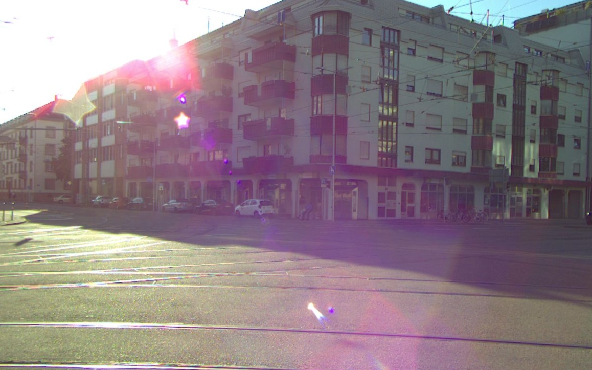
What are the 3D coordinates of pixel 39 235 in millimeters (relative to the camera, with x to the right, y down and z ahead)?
(-8151, 1523, 15285)

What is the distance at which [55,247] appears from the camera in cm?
1260

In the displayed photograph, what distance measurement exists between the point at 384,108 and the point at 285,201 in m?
11.7

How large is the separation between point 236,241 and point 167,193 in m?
39.8

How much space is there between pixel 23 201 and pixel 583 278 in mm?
52401

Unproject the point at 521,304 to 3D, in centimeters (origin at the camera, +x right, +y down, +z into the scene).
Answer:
(323, 166, 754)

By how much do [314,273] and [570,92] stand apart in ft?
185

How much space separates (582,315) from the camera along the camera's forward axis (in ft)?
23.1

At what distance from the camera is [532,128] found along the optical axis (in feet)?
173

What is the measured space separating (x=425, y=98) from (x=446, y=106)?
2.73 m

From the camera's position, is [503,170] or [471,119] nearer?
[503,170]

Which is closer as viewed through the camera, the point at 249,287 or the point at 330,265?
the point at 249,287

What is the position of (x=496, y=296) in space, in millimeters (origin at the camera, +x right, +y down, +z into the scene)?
(3115, 1669, 8136)

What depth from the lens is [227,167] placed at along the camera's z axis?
44858 millimetres

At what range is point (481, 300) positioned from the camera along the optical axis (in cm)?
773

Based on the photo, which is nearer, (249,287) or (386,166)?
(249,287)

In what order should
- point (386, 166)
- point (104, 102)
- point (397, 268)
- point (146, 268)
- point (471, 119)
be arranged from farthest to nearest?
point (104, 102), point (471, 119), point (386, 166), point (397, 268), point (146, 268)

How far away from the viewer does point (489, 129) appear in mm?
48533

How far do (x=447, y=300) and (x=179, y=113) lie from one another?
4542cm

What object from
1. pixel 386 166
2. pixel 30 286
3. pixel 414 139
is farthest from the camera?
pixel 414 139

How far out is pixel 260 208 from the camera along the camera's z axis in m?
39.0

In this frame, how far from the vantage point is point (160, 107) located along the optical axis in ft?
170

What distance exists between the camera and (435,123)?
4404 centimetres
